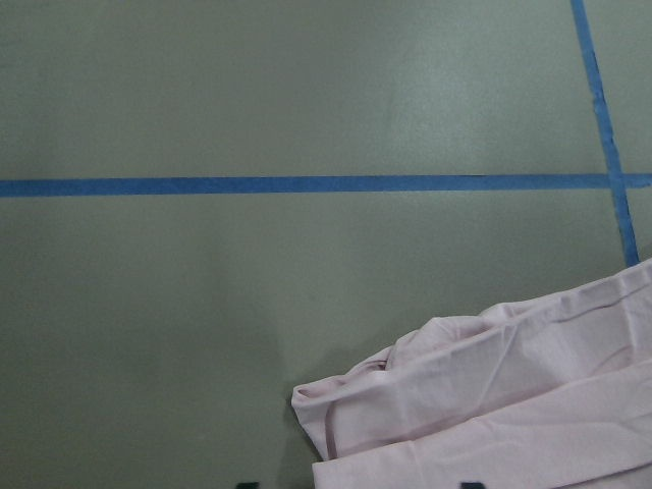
Query: Compare the depth of the surface at (x=511, y=182) and the surface at (x=28, y=366); which is closer to the camera?
Result: The surface at (x=28, y=366).
Query: Between the surface at (x=568, y=24) and the surface at (x=235, y=391), which is further from where the shot was taken?
Result: The surface at (x=568, y=24).
Query: Need the camera-distance difference: the surface at (x=306, y=76) minus the surface at (x=248, y=335).
Result: Roughly 39mm.
Query: What's the range from the camera to the surface at (x=505, y=214)?
Result: Roughly 287mm.
Query: Roughly how far is the surface at (x=568, y=24) from the surface at (x=511, y=182) in the actual scene?
Result: Roughly 130mm.
